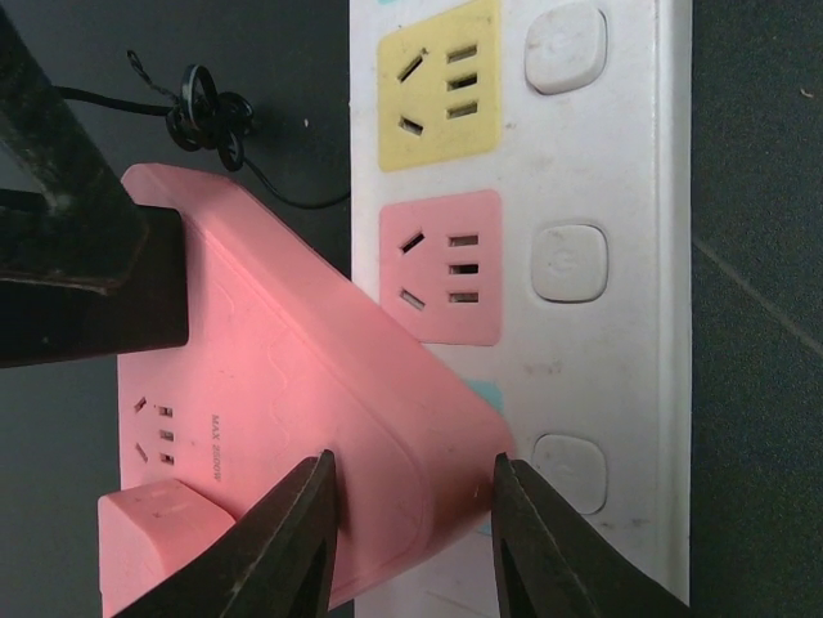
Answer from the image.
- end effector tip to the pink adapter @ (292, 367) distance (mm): 33
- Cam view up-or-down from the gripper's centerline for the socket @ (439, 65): up
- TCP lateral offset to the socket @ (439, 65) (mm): 5 right
